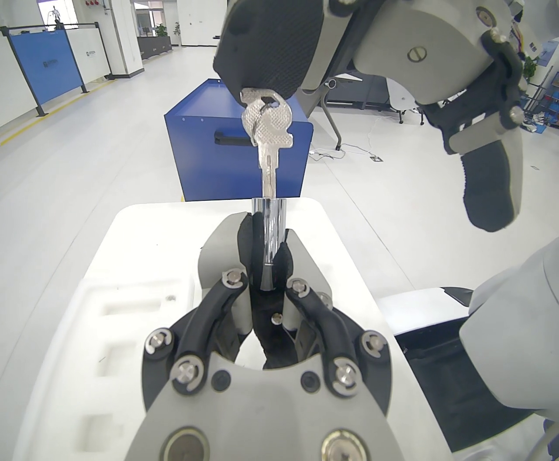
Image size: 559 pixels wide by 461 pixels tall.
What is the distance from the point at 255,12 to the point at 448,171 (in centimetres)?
318.6

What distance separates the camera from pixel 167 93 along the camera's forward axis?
385.6cm

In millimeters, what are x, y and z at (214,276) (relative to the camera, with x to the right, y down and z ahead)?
(-23, 18, 88)

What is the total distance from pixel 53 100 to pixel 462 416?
5.96m

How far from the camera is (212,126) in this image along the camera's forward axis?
22.42 inches

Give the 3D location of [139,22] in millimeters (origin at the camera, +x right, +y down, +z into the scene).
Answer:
(-3314, -5460, 4860)

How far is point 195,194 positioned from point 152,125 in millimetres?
2690

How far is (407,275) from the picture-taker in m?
1.27

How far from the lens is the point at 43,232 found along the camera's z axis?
130.3 centimetres

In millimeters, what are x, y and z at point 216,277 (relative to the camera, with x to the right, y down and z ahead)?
(-22, 18, 88)

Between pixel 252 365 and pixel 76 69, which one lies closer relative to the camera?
pixel 252 365

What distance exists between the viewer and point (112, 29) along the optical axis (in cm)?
401.2

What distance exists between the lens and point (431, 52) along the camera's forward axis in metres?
0.09

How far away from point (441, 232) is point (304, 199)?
1532mm

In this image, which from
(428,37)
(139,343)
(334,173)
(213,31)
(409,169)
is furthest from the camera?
(213,31)

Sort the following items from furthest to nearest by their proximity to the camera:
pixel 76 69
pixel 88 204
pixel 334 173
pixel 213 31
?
1. pixel 213 31
2. pixel 76 69
3. pixel 334 173
4. pixel 88 204

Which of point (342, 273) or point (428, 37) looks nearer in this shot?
point (428, 37)

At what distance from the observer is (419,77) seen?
10.0cm

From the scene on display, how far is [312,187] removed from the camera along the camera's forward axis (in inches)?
75.16

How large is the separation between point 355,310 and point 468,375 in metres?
0.52

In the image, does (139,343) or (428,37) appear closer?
(428,37)

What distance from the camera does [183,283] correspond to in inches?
15.72

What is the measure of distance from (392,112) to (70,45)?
6.26 meters
